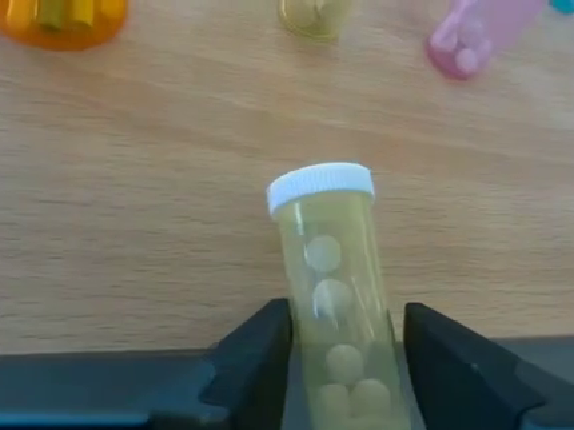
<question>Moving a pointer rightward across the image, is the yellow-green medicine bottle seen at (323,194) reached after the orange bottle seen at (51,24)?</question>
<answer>yes</answer>
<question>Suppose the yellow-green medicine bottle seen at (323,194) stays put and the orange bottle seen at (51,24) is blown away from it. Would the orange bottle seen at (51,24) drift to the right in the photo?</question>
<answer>no</answer>
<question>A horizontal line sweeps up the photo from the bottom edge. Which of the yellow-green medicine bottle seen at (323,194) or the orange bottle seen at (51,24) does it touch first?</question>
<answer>the yellow-green medicine bottle</answer>
